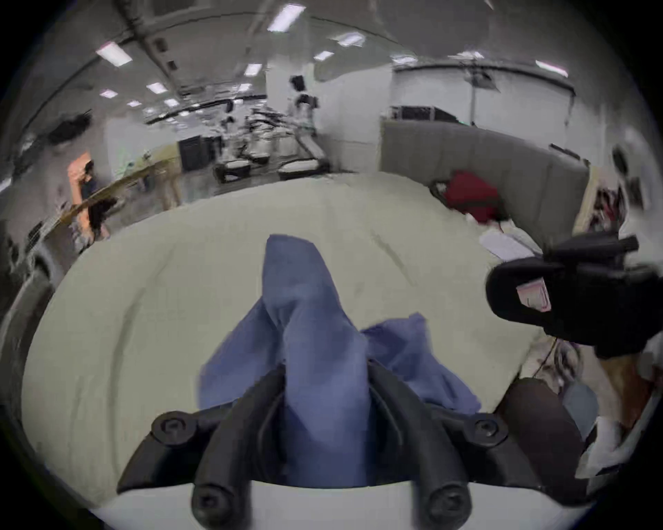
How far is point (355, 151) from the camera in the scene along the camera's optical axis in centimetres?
277.4

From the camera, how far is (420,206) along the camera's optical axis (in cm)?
64.0

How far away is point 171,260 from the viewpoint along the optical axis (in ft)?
1.309

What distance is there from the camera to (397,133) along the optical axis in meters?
0.908

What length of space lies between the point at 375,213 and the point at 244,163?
11.341 feet

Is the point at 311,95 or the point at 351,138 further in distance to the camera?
the point at 351,138

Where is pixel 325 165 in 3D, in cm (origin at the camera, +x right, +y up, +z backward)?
(-7.6, 130.3, -232.5)

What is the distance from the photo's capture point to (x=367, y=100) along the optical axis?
2.136 meters

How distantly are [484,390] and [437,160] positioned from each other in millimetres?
929

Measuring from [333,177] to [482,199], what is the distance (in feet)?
2.480

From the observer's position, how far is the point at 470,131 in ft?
1.791

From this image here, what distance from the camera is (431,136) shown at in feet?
2.381

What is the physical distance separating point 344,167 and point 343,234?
310.0 centimetres

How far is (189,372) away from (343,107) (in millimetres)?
3585

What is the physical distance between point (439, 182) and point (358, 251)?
626 millimetres

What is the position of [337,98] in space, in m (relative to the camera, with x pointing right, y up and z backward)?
(0.103, 2.780, -2.482)

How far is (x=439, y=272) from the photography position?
36.0 cm

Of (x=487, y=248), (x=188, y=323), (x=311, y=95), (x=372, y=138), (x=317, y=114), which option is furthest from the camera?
(x=317, y=114)

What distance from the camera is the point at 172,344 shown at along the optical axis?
0.220 metres

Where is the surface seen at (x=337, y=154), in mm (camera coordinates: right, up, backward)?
(108, 1948, -3089)

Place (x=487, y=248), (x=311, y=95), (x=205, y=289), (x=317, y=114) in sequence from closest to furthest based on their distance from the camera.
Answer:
(x=205, y=289) < (x=487, y=248) < (x=311, y=95) < (x=317, y=114)

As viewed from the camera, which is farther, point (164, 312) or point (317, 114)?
point (317, 114)
